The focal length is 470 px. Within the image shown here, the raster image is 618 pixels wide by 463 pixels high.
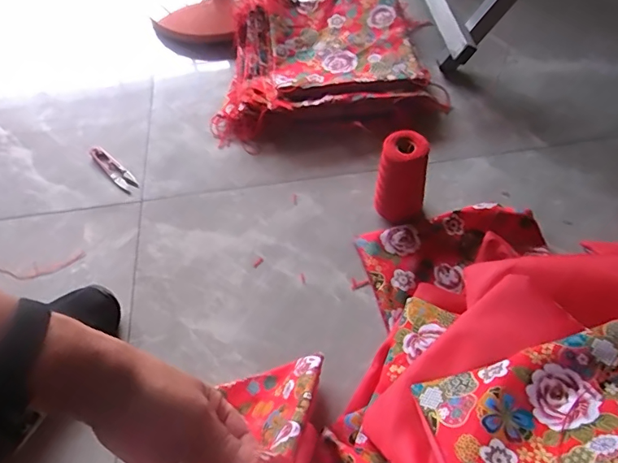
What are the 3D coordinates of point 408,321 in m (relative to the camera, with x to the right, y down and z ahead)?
(0.102, 0.092, 0.483)

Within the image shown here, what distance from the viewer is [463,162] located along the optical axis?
0.655m

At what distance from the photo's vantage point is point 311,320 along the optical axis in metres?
0.546

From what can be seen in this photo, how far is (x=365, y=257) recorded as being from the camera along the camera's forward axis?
57.0cm

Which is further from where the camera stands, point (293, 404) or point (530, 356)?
point (293, 404)

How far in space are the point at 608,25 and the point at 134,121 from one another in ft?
2.709

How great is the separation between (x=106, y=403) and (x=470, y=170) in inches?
20.79

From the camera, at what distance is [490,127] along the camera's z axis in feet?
2.307

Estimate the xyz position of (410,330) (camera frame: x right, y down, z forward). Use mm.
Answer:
(102, 99, 477)

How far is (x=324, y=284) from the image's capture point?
0.568 meters

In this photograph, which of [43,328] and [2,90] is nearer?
[43,328]

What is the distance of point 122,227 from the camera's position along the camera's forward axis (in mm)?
631

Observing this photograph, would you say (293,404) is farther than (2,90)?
No

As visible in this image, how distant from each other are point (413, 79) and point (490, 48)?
21.6cm

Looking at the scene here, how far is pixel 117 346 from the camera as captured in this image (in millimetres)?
324

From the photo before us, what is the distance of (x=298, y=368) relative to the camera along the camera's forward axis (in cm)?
48.0

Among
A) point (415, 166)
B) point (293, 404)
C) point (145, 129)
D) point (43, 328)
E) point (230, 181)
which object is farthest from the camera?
point (145, 129)

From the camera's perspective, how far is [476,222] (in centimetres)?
57.8

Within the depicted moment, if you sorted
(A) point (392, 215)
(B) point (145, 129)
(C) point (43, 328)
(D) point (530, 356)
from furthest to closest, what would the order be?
(B) point (145, 129), (A) point (392, 215), (D) point (530, 356), (C) point (43, 328)

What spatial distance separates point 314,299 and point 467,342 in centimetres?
19.1

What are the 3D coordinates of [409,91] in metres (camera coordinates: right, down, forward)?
(0.143, -0.200, 0.676)

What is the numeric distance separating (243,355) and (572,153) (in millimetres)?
508

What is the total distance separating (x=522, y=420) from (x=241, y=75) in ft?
2.005
